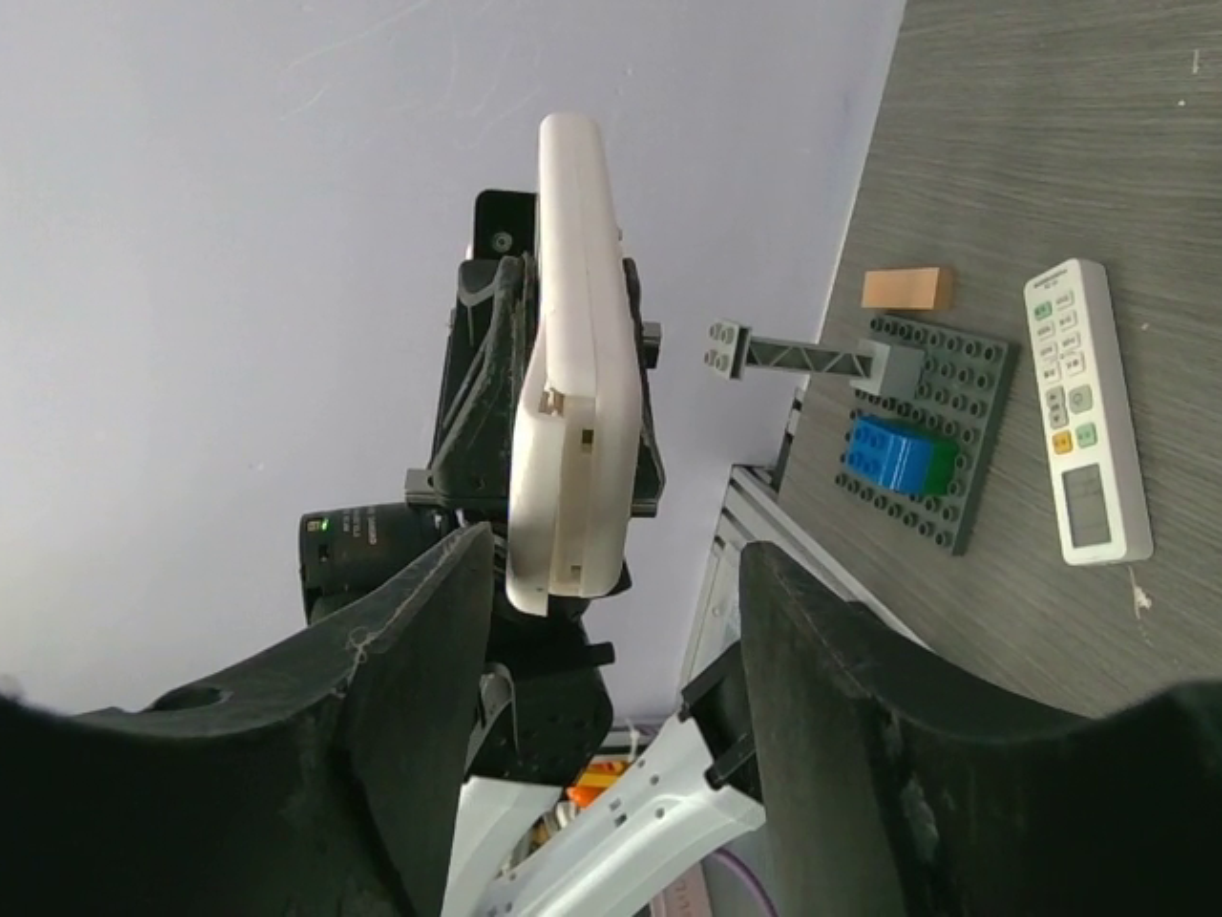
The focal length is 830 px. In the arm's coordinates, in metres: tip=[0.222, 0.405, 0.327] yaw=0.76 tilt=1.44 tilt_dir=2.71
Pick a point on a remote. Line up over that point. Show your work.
Remote: at (1104, 530)
Spot straight below the gripper: (612, 554)
Gap right in the image ≈ -0.137 m, ignoring height (the point only appears right of the landing spot because of the viewpoint)
Gap up in the image ≈ 0.053 m
Image right, in the arm's axes = (cos(yaw), sin(yaw)) = (cos(0.76), sin(0.76)) = (0.725, 0.689)
Image up, in the arm's axes = (-sin(yaw), cos(yaw)) = (-0.689, 0.725)
Move = gap right × image right + gap up × image up = -0.137 × (0.725, 0.689) + 0.053 × (-0.689, 0.725) = (-0.136, -0.056) m
Target = tip + move = (0.222, 0.405) + (-0.136, -0.056) = (0.086, 0.349) m
Distance to move = √((-0.136)² + (-0.056)²) = 0.147 m
Lined up to begin with (within 0.02 m)? 0.147 ≥ 0.02, so no
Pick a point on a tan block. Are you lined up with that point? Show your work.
Tan block: at (913, 287)
Spot straight below the gripper: (612, 554)
Gap right in the image ≈ -0.241 m, ignoring height (the point only appears right of the landing spot because of the viewpoint)
Gap up in the image ≈ 0.230 m
Image right, in the arm's axes = (cos(yaw), sin(yaw)) = (cos(0.76), sin(0.76)) = (0.725, 0.689)
Image up, in the arm's axes = (-sin(yaw), cos(yaw)) = (-0.689, 0.725)
Move = gap right × image right + gap up × image up = -0.241 × (0.725, 0.689) + 0.230 × (-0.689, 0.725) = (-0.333, 0.001) m
Target = tip + move = (0.222, 0.405) + (-0.333, 0.001) = (-0.111, 0.406) m
Distance to move = √((-0.333)² + 0.001²) = 0.333 m
Lined up (within 0.02 m)? 0.333 ≥ 0.02, so no
